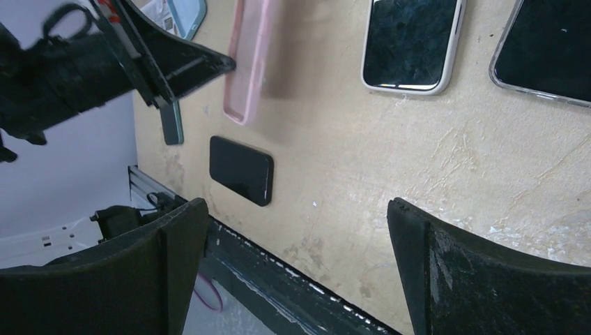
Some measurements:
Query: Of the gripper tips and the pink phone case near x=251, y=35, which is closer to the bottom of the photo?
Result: The gripper tips are closer to the bottom edge than the pink phone case near x=251, y=35.
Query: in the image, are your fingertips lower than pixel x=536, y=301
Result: No.
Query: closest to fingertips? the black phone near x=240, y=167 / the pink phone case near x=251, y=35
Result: Closest is the pink phone case.
